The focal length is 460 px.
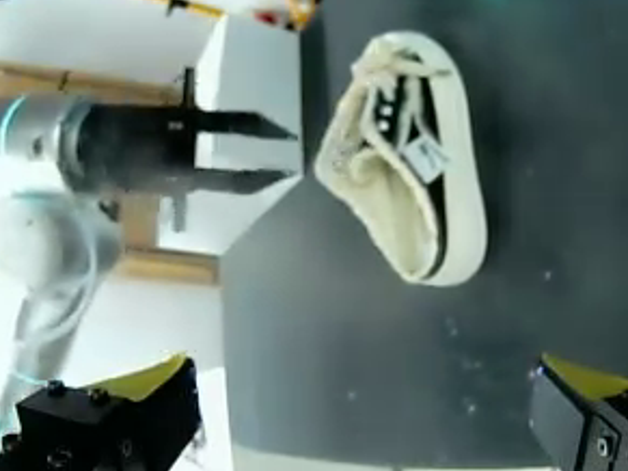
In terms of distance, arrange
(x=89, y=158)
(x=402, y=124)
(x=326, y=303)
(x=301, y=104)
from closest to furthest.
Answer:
(x=89, y=158) < (x=402, y=124) < (x=326, y=303) < (x=301, y=104)

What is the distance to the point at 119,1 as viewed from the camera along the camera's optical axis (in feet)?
6.324

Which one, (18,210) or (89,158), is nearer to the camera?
(89,158)

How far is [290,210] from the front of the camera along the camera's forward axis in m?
0.682

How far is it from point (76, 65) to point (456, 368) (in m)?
2.028

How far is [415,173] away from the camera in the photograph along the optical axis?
341mm

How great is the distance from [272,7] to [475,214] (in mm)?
2300

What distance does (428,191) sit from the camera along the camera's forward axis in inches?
13.36

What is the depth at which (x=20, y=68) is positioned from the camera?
1.542m

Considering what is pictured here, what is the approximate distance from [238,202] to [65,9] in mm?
1868

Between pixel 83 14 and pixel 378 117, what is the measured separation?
215.3cm

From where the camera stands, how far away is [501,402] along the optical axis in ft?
1.025

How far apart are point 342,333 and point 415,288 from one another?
13.7cm

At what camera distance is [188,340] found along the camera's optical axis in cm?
169.1

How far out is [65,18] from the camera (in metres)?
1.798

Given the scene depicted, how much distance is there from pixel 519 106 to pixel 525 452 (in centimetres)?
27.1

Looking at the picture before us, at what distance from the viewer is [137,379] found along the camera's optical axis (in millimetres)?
96

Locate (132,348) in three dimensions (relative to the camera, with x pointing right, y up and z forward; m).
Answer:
(-0.683, -0.426, 1.579)

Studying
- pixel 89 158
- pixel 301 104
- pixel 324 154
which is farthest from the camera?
pixel 301 104

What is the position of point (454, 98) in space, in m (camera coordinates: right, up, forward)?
(0.124, 0.122, 0.379)

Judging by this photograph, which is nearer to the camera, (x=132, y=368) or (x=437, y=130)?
(x=437, y=130)

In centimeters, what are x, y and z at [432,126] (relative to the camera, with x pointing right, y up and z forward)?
(9.9, 9.1, 36.4)

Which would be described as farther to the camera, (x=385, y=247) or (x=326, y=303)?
(x=326, y=303)
